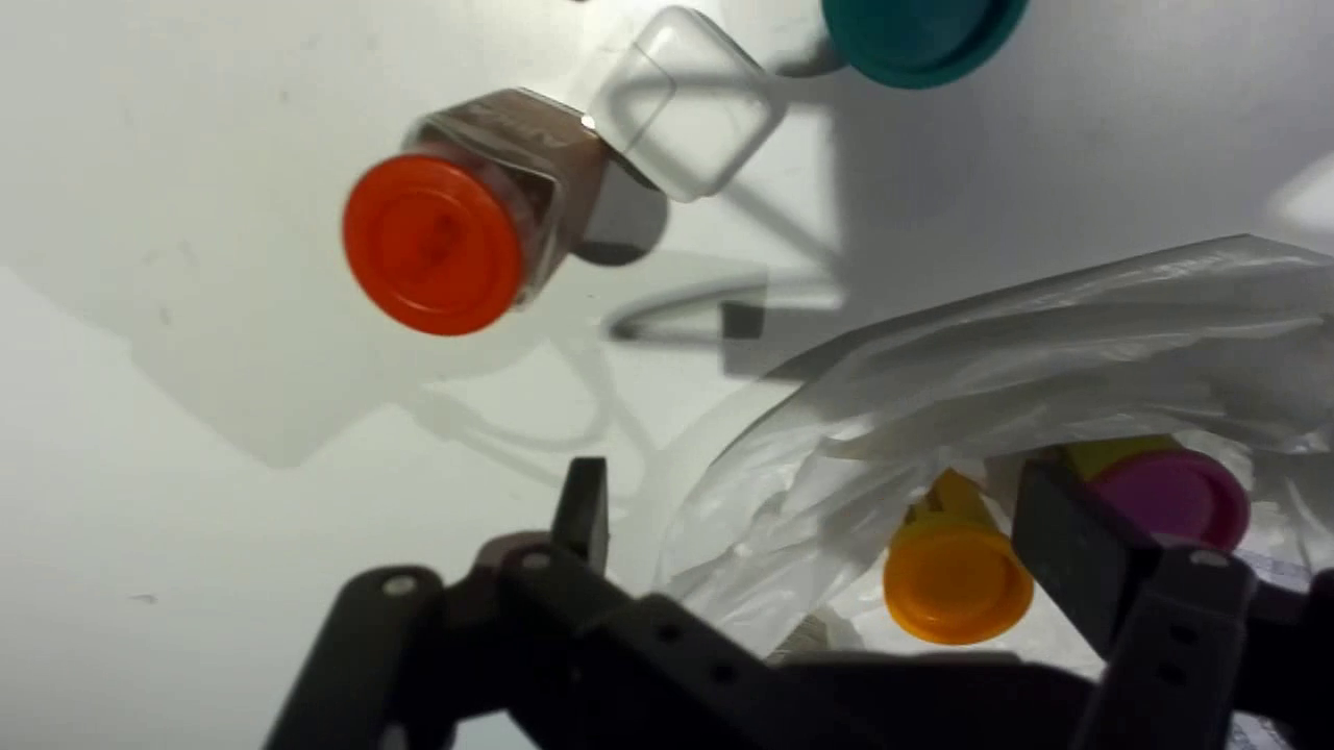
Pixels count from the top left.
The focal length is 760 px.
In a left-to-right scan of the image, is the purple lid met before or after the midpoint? after
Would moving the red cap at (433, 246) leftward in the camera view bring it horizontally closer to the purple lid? no
